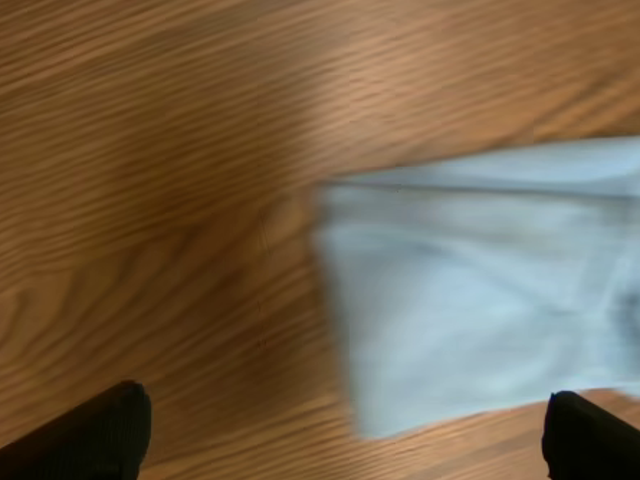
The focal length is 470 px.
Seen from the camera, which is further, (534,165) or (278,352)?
(278,352)

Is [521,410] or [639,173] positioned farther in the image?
[521,410]

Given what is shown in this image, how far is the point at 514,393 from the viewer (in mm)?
275

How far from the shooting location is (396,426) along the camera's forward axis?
277mm

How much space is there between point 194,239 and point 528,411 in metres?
0.223

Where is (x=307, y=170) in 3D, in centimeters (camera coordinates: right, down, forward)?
(-0.6, -3.6, 24.1)

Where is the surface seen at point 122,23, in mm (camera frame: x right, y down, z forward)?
(-92, -101, 223)

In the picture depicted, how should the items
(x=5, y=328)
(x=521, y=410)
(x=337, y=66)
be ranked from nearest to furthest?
(x=337, y=66) → (x=5, y=328) → (x=521, y=410)

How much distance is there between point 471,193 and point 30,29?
0.227 m

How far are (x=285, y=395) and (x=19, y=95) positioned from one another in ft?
0.670

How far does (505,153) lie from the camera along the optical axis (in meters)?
0.241

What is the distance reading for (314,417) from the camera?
10.79 inches

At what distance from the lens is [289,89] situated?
9.12 inches

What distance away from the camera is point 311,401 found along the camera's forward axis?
27.2 cm

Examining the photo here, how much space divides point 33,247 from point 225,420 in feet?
0.453

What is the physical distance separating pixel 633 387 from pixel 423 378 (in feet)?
0.445

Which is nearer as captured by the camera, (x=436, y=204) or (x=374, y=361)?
(x=436, y=204)

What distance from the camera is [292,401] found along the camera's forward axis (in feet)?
0.890

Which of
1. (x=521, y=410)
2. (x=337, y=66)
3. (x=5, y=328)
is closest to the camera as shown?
(x=337, y=66)

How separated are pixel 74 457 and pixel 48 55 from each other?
0.214m

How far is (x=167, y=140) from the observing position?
0.774ft

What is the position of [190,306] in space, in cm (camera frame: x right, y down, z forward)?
(-6.9, 3.6, 25.6)

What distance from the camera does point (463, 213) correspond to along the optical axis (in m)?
0.248
